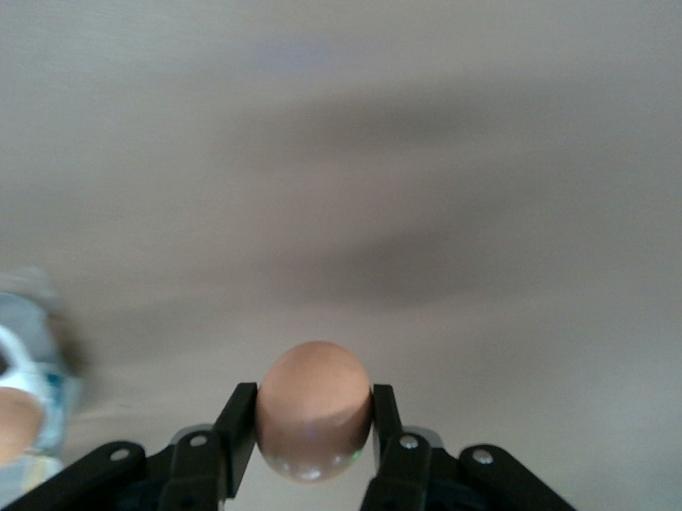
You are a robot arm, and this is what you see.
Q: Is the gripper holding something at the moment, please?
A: Yes, it is.
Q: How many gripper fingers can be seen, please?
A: Two
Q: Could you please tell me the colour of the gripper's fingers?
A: Black
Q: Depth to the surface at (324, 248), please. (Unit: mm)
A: 264 mm from the camera.
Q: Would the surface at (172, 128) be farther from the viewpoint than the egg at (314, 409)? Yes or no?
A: Yes
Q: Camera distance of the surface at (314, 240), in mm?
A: About 261 mm from the camera.
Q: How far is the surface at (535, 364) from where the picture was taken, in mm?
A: It's 327 mm away.
